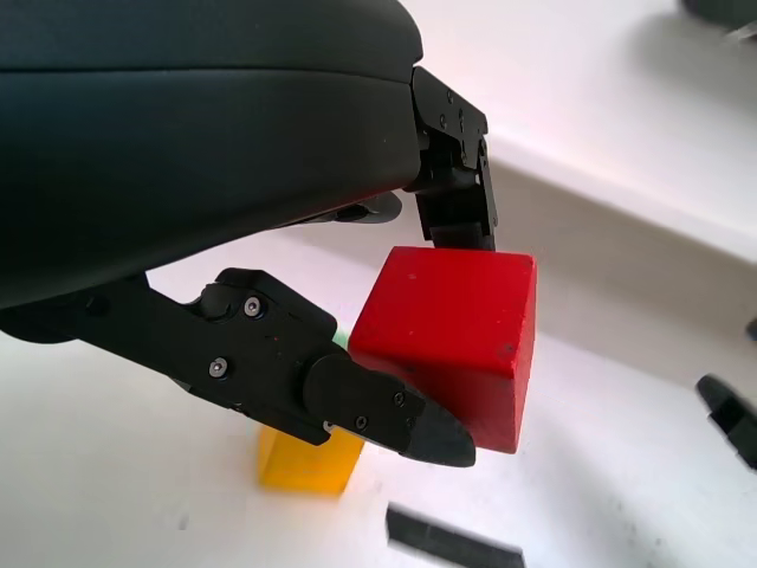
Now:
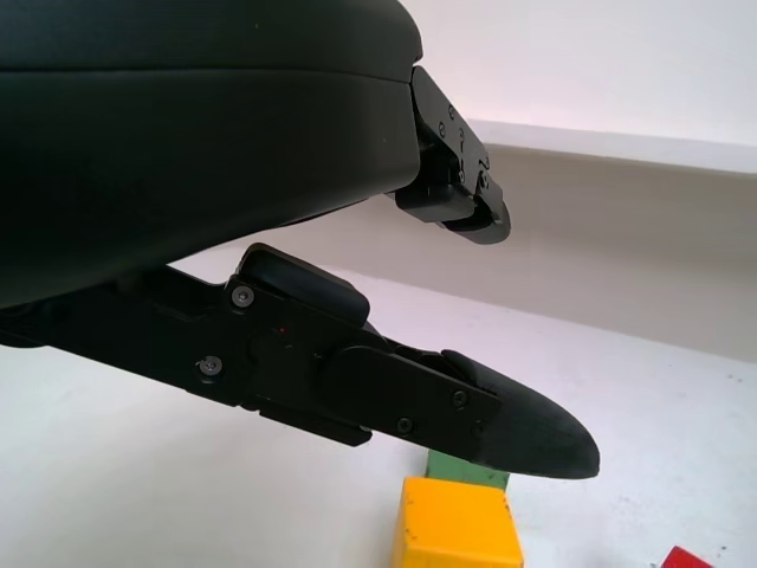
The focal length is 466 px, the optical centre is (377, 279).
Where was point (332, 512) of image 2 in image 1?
[198, 416]
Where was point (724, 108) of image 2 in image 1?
[530, 113]
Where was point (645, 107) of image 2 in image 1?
[477, 98]
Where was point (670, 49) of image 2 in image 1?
[501, 54]
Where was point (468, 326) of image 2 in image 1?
[311, 268]
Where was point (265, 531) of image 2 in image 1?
[136, 432]
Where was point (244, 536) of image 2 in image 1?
[114, 437]
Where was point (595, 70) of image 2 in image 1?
[444, 56]
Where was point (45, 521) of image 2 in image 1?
out of view
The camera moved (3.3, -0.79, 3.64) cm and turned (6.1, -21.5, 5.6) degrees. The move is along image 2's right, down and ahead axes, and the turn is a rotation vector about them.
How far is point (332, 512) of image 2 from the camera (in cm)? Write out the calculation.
Match in image 1: (198, 416)
Lens distortion: small
Corrected for the turn = (198, 416) rotated by (-6.1, 21.5, -5.6) degrees = (394, 470)
Parallax in x = 394 - 332 = 62 px
Pixels from centre = 394 - 377 = 17 px
Depth = (focal length * move right - pixels from centre * move ahead) / parallax = (466 * 3.3 - 17 * 3.64) / 62 = (1537.8 - 61.88) / 62 = 1475.92 / 62 = 23.8 cm
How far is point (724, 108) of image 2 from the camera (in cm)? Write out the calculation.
Match in image 1: (530, 113)
Lens distortion: small
Corrected for the turn = (530, 113) rotated by (-6.1, 21.5, -5.6) degrees = (732, 112)
Parallax in x = 732 - 724 = 8 px, too small to triangulate
Depth by eye: about 48.5 cm
